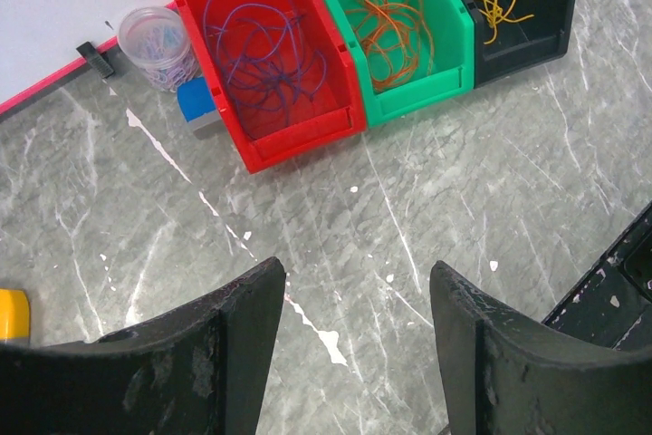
**how much left or right till im lined up with the small yellow block**
Left: 0.292 m.

**In the approach direction, what's the distance between the fingertips and the small yellow block?**
0.064 m.

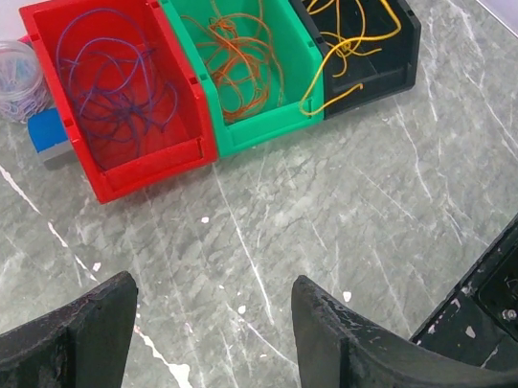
**how much left or right till im lined up with the black bin located at (x=384, y=71)**
Right: 0.182 m.

**In the approach direction, what's the distance between the fingertips and the green bin located at (x=277, y=120)?**
0.263 m.

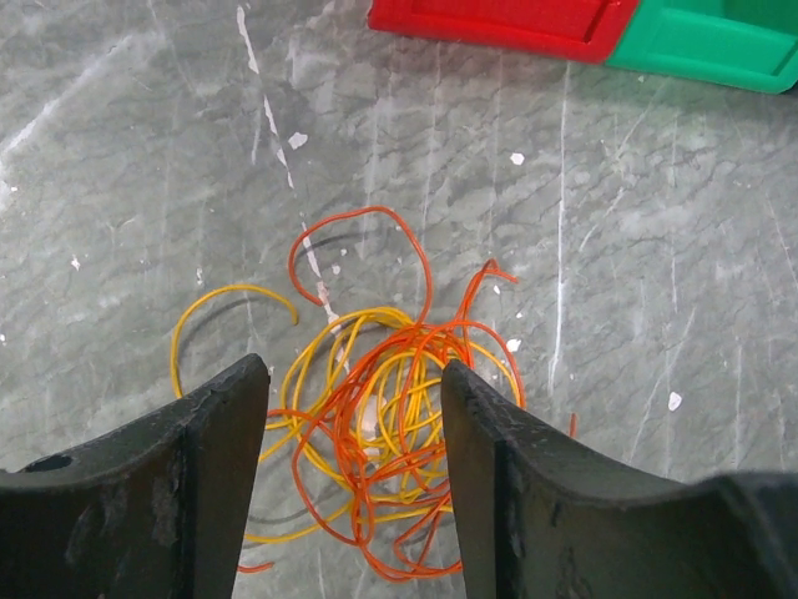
**how much left or right till im lined up with the green bin located at (x=745, y=44)**
Right: 0.191 m.

**In the approach direction, what's the distance between the fingertips and the green bin located at (x=745, y=44)?**
0.193 m.

